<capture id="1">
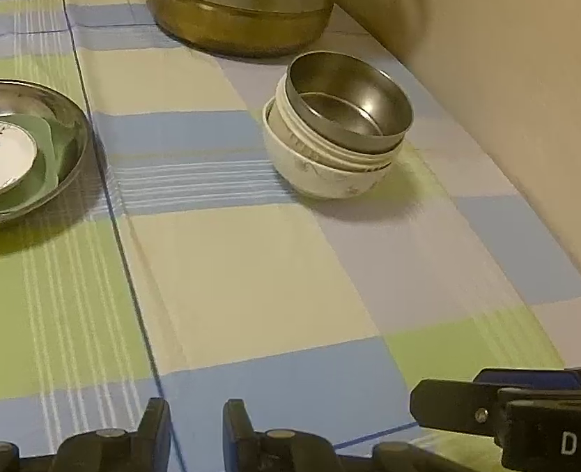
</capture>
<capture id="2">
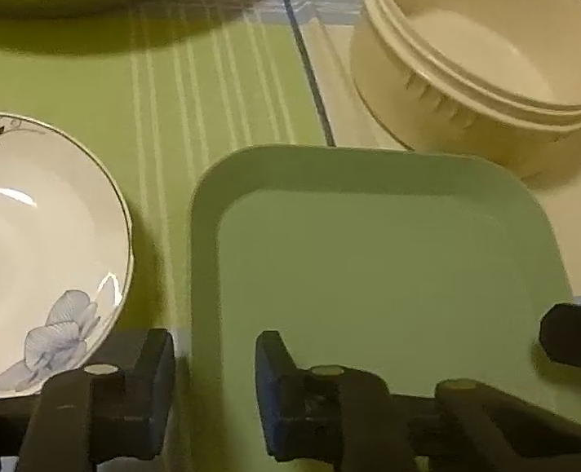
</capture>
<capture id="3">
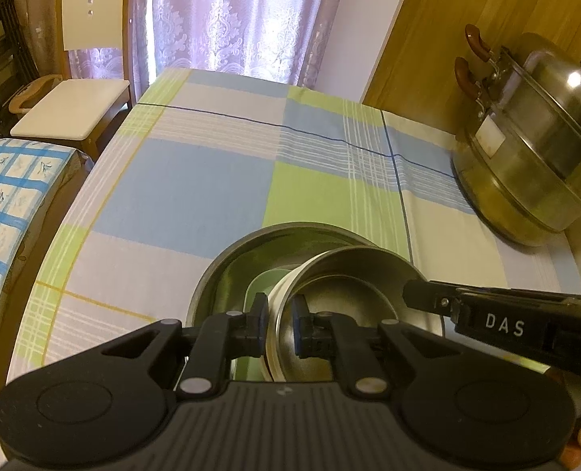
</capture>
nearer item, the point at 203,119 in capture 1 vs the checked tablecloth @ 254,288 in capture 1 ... the checked tablecloth @ 254,288 in capture 1
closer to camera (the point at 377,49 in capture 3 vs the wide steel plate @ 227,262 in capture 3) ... the wide steel plate @ 227,262 in capture 3
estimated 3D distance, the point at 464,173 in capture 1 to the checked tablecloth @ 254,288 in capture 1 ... 13.0 inches
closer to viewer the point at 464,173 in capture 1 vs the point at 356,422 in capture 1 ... the point at 356,422 in capture 1
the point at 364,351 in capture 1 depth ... 15.2 inches
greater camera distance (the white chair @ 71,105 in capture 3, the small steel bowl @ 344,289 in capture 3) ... the white chair
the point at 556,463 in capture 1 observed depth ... 4.9 inches
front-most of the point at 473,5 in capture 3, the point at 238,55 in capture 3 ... the point at 473,5 in capture 3
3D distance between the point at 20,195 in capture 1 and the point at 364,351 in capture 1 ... 12.2 inches
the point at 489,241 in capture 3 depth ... 15.0 inches
